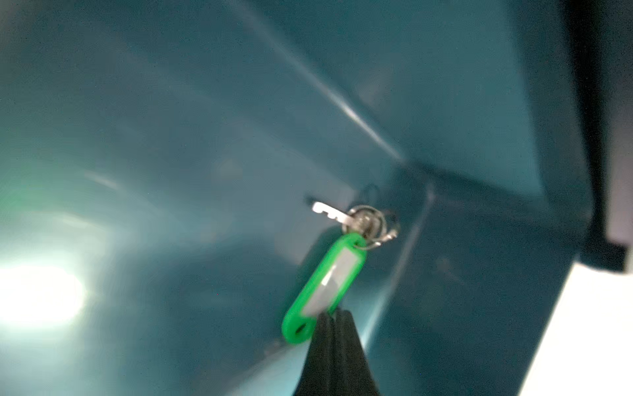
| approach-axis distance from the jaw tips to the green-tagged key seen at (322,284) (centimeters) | 1.4 |
